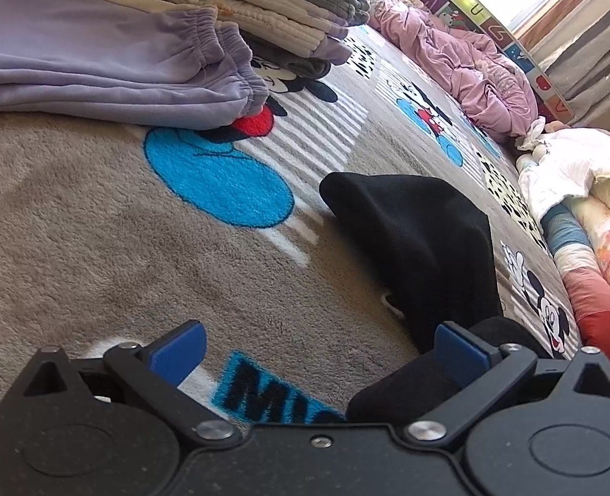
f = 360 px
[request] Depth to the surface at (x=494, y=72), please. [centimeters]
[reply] The surface at (x=494, y=72) lies at roughly 118.7 centimeters from the camera.
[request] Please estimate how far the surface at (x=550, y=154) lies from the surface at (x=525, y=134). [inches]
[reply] Taking depth into account, the surface at (x=550, y=154) and the surface at (x=525, y=134) are 9.3 inches apart.
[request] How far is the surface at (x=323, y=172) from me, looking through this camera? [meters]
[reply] Looking through the camera, the surface at (x=323, y=172) is about 0.312 meters away.
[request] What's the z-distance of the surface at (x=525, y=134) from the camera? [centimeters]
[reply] Looking through the camera, the surface at (x=525, y=134) is about 117.0 centimeters away.
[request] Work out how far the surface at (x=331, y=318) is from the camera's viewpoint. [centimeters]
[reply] The depth of the surface at (x=331, y=318) is 22.2 centimeters.
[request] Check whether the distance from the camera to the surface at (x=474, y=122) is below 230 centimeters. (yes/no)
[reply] yes
